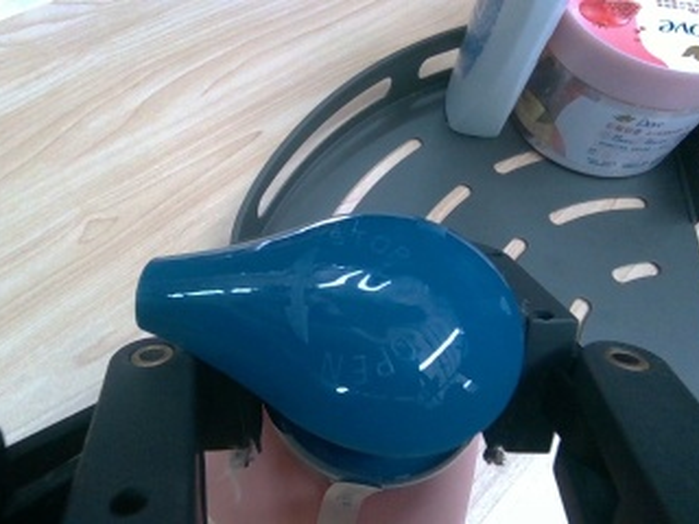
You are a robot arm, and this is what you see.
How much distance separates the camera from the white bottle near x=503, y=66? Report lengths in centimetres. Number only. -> 22.6
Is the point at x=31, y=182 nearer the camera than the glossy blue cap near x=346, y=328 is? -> no
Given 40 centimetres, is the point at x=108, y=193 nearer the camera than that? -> yes
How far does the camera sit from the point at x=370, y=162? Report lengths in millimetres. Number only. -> 262
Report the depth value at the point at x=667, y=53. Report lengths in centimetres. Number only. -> 21.5
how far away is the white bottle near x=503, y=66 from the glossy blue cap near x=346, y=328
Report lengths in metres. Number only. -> 0.199
